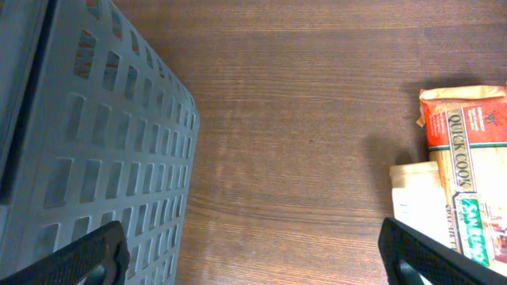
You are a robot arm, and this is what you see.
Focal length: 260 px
Input: Project the fingertip-to-grey slotted basket located at [103, 171] vector onto the approach axis: how long is it? Answer in centimetres. A rough figure will do. Digits only.
Output: 8
Input: The gripper needs to line up with the grey slotted basket located at [103, 171]; what side-to-side move does that take? Answer in centimetres. A rough figure will do.
Output: left 10
